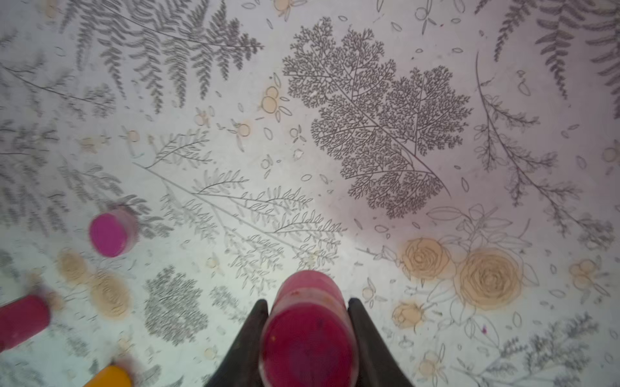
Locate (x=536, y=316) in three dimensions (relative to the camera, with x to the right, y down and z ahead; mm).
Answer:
(147, 75, 138)

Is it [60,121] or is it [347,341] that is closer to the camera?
[347,341]

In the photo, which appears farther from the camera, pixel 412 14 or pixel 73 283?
pixel 73 283

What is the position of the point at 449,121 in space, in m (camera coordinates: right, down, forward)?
(0.088, -0.039, 0.134)

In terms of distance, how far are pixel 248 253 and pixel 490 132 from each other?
17.5 centimetres

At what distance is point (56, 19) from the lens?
0.16 metres

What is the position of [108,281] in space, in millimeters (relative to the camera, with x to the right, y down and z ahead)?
(-164, 71, 180)

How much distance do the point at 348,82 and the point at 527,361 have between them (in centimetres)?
20.6

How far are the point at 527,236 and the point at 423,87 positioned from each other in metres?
0.11

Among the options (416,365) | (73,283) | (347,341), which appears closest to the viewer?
(347,341)

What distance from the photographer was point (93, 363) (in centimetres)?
19.2

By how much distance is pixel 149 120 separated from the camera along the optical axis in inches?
6.32

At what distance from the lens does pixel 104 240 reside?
165 mm

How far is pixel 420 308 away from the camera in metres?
0.15

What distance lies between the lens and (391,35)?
13.3 cm

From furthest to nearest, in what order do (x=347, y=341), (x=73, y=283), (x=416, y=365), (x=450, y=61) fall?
(x=73, y=283) > (x=416, y=365) > (x=450, y=61) > (x=347, y=341)

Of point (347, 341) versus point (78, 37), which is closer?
point (347, 341)

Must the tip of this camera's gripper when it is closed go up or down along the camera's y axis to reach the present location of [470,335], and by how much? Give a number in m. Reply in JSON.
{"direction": "down", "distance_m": 0.040}

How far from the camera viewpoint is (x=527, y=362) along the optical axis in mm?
142

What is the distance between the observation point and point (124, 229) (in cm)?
16.3

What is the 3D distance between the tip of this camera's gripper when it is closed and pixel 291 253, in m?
0.06

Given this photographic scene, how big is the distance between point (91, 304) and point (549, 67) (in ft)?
1.20

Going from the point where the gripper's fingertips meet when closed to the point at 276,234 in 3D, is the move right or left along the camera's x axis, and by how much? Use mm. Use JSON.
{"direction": "left", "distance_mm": 22}

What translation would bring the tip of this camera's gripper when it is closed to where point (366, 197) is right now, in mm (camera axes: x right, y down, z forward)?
(39, -46, 50)

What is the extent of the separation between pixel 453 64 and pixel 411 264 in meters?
0.12

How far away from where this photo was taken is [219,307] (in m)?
0.17

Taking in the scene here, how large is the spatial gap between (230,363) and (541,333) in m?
0.19
